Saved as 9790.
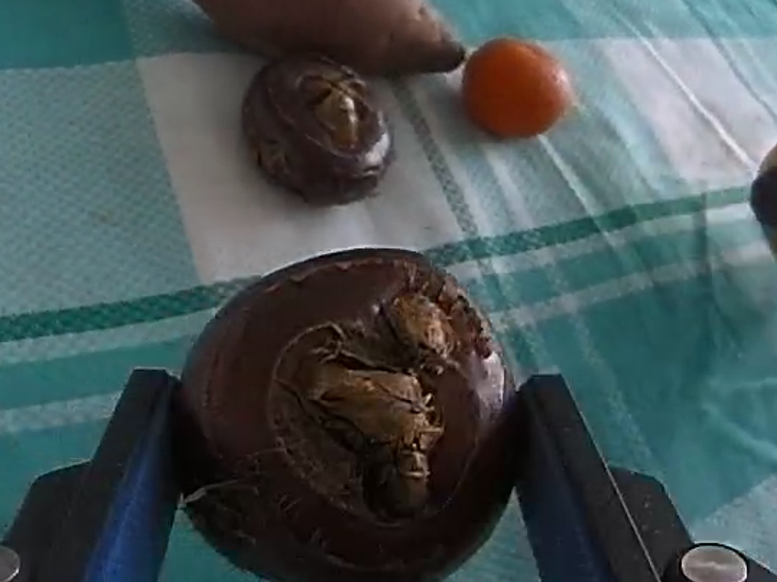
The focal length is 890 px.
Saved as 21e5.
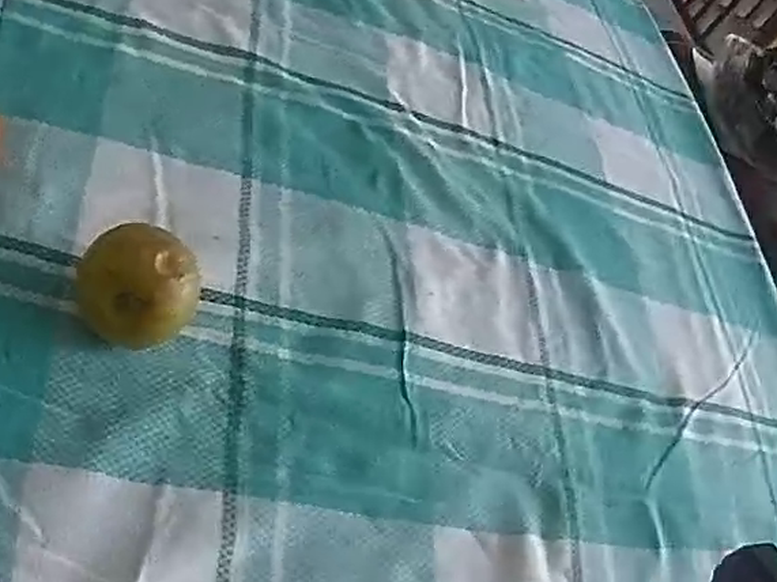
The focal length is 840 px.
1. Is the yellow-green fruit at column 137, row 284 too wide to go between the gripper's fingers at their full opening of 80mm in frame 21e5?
nope
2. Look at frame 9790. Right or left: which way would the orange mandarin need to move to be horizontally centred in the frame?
left
